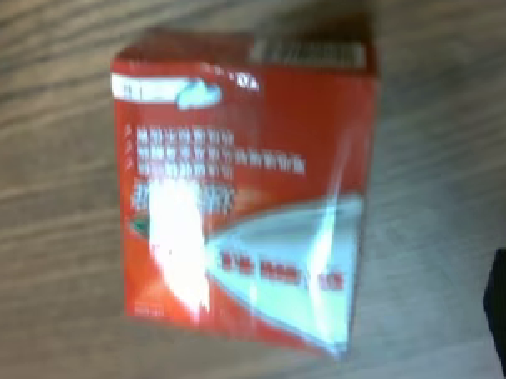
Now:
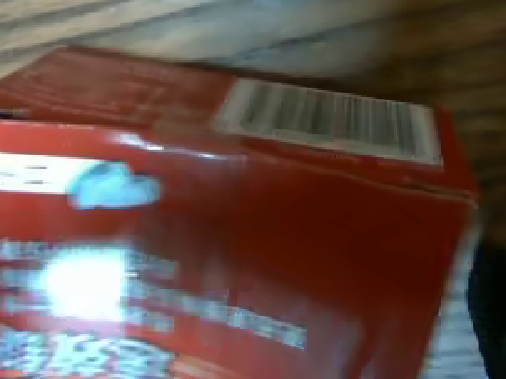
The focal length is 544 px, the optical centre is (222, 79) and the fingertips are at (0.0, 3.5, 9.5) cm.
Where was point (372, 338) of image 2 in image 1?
[338, 159]
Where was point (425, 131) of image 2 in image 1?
[359, 54]
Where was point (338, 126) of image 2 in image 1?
[312, 55]
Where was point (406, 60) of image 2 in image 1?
[352, 19]
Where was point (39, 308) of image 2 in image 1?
[159, 170]
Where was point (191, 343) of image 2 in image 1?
[243, 180]
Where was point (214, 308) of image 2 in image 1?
[255, 156]
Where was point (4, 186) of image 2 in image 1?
[139, 100]
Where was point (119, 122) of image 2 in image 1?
[198, 59]
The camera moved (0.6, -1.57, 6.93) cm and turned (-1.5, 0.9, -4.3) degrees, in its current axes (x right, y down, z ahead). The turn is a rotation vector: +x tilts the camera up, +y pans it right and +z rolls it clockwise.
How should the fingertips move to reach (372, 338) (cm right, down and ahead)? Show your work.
Same point in image 1: (338, 159)
Lens distortion: small
Corrected for the turn = (338, 159) rotated by (1.5, -0.9, 4.3) degrees = (323, 152)
Shift in y = 152 - 338 = -186 px
Pixels from centre = 152 - 79 = 73 px
Depth = (focal length × move down - pixels from centre × move ahead) / shift = (544 × (-1.57) - 73 × 6.93) / (-186) = (-854.08 - 505.89) / (-186) = -1359.97 / (-186) = 7.3 cm
Right of the camera = (x - centre x) × depth / focal length = (372 - 222) × 7.3 / 544 = 2.0 cm
Down from the camera = (y - centre y) × depth / focal length = (338 - 79) × 7.3 / 544 = 3.5 cm
From the fingertips = (right, down, depth) - fingertips = (2.0, 3.5, 7.3) - (0.0, 3.5, 9.5) = (2.0, 0.0, -2.2) cm
Between the fingers? maybe
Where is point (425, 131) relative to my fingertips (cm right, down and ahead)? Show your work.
Same point in image 1: (359, 54)
Lens distortion: small
Corrected for the turn = (359, 54) rotated by (1.5, -0.9, 4.3) degrees = (352, 50)
Shift in y = 50 - 131 = -81 px
Pixels from centre = 50 - 79 = -29 px
Depth = (focal length × move down - pixels from centre × move ahead) / shift = (544 × (-1.57) - (-29) × 6.93) / (-81) = (-854.08 - (-200.97)) / (-81) = -653.11 / (-81) = 8.1 cm
Right of the camera = (x - centre x) × depth / focal length = (425 - 222) × 8.1 / 544 = 3.0 cm
Down from the camera = (y - centre y) × depth / focal length = (131 - 79) × 8.1 / 544 = 0.8 cm
From the fingertips = (right, down, depth) - fingertips = (3.0, 0.8, 8.1) - (0.0, 3.5, 9.5) = (3.0, -2.7, -1.4) cm
Between the fingers? no
